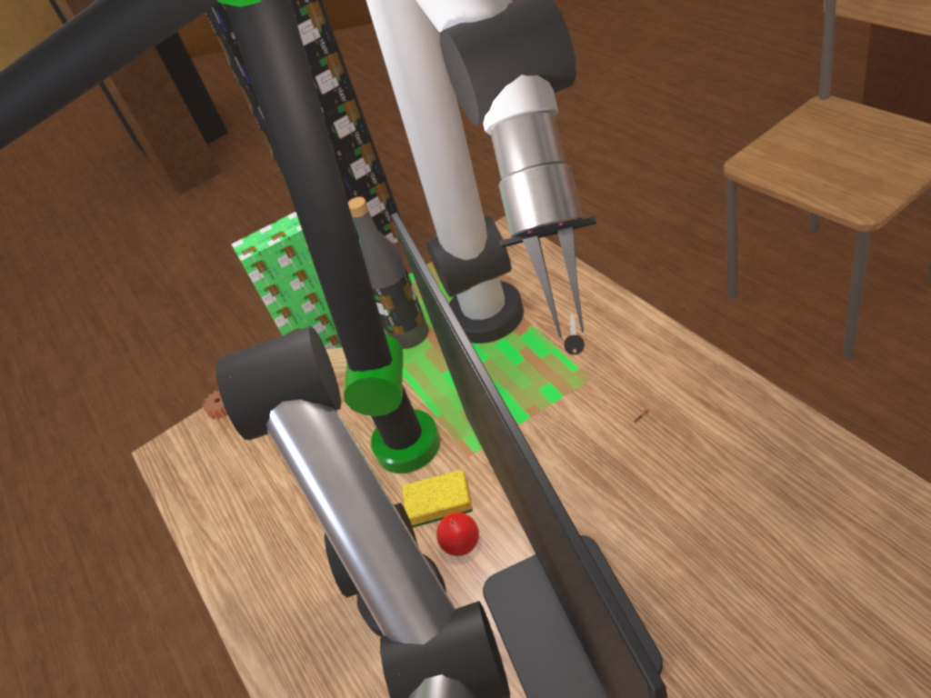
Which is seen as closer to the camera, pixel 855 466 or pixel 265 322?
pixel 855 466

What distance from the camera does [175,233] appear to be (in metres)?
3.452

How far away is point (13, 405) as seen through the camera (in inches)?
114.05

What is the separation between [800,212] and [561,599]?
2.090 m

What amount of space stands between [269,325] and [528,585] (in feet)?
6.473

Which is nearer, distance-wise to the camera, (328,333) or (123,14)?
(123,14)

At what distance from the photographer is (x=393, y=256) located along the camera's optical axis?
1.362m

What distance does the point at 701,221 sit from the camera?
2.702m

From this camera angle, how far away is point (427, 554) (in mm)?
1175

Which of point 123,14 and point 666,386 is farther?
point 666,386

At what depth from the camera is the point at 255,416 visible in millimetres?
808

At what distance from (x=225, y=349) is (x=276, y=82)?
6.915ft

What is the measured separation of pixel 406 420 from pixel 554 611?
36.0 cm

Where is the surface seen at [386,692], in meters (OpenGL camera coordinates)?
(-0.101, -0.441, -1.048)

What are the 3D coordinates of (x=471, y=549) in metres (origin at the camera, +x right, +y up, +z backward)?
(0.008, -0.279, -1.138)

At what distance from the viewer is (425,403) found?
1382 mm

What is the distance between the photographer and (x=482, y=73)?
2.723ft
